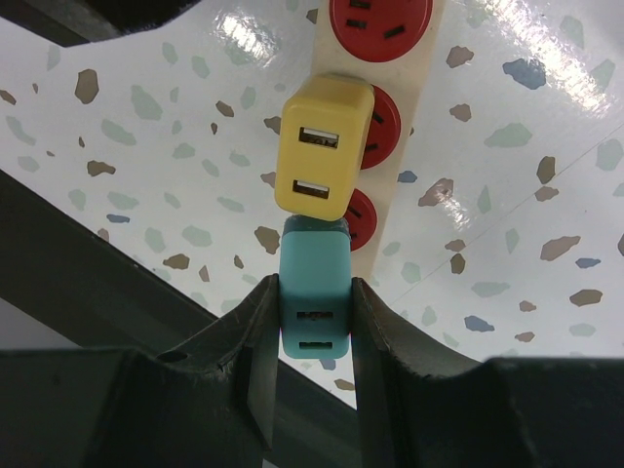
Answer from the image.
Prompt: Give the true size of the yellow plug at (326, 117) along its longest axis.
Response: Probably 5.1 cm.

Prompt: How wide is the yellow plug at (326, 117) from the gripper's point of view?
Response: Roughly 2.6 cm.

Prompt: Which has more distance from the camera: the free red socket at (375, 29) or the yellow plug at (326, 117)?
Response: The free red socket lies farther out.

